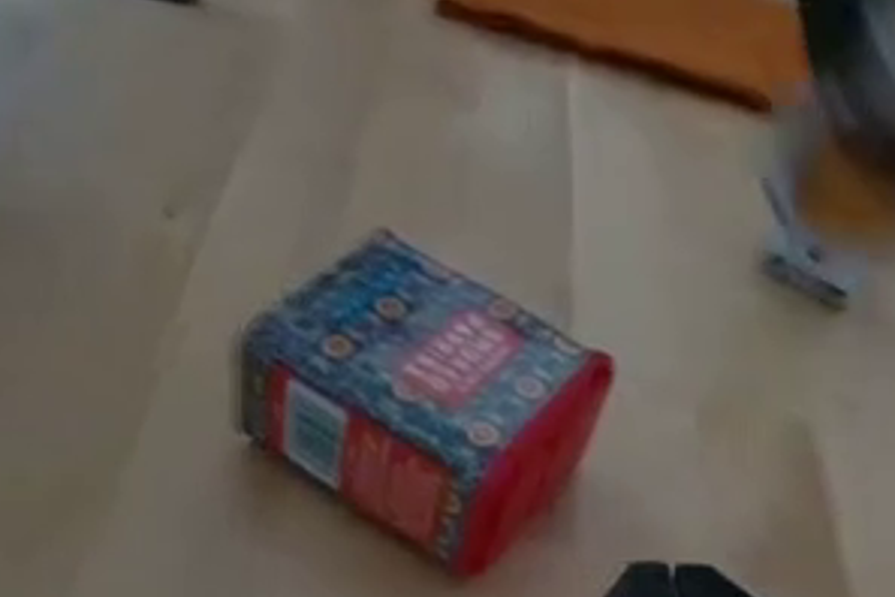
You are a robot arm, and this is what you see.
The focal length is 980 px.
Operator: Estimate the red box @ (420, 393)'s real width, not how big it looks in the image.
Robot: roughly 9.3 centimeters
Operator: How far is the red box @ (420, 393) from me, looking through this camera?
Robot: Roughly 24.7 centimeters from the viewpoint.
